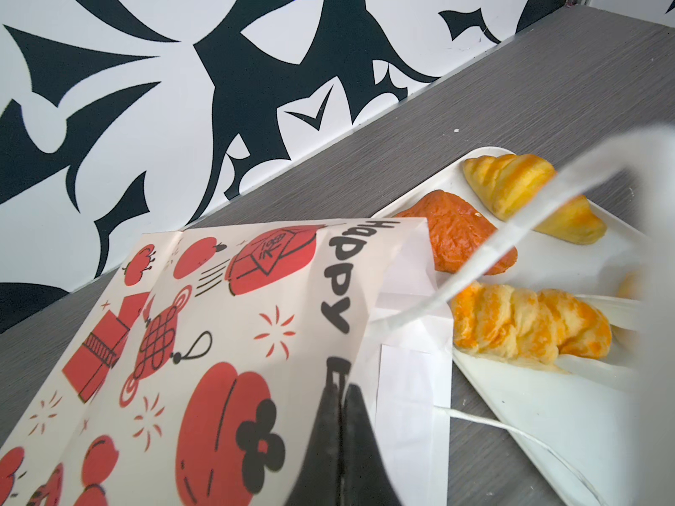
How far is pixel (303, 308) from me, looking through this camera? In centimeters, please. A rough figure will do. Somewhere near 12 centimeters.
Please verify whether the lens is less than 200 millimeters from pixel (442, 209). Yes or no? No
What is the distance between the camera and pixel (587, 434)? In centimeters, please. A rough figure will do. About 22 centimeters from the camera.
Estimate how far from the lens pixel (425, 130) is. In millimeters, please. 421 millimeters from the camera.
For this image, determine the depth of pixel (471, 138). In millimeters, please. That's 396 millimeters.
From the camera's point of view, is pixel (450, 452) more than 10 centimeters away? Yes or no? Yes
